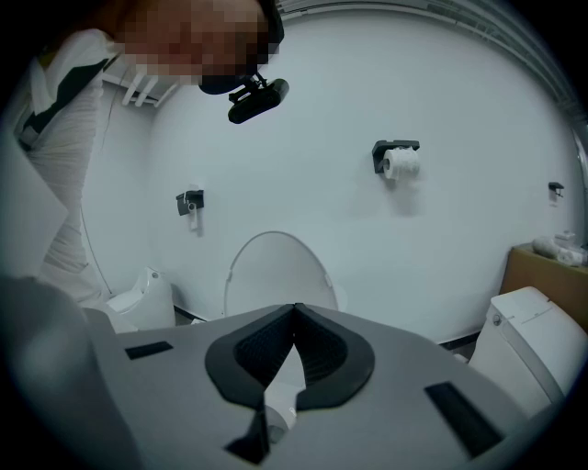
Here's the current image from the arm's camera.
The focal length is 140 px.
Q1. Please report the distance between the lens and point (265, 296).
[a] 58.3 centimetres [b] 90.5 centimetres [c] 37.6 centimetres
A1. [c] 37.6 centimetres

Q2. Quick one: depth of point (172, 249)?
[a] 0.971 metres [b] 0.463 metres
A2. [a] 0.971 metres

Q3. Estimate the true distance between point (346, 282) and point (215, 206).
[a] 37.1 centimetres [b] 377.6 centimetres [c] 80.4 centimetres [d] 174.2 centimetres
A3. [c] 80.4 centimetres

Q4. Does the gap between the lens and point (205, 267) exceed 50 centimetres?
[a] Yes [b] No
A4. [a] Yes

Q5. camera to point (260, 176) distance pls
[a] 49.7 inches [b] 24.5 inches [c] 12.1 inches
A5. [b] 24.5 inches

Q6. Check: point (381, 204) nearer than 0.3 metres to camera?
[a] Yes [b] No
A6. [b] No

